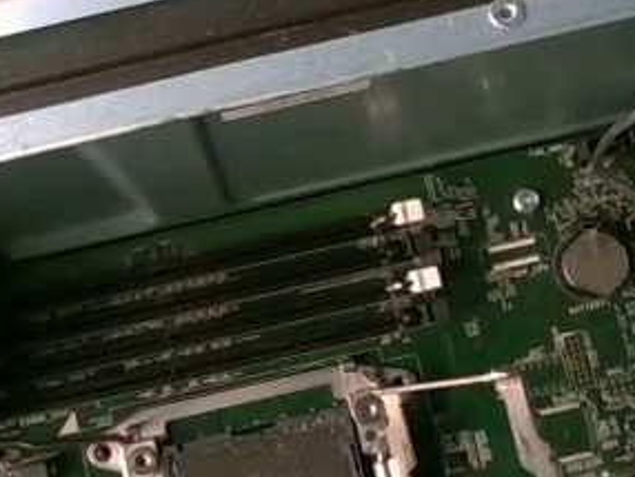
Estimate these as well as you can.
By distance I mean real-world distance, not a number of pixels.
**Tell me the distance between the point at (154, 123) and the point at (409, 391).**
0.161 m

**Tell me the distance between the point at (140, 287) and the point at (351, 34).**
0.161 m

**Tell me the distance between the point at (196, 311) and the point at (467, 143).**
0.097 m

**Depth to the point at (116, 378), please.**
0.270 m

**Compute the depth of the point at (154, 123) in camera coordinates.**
0.129 m

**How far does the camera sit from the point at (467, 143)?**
0.260 m

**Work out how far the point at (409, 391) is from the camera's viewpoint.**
0.268 m

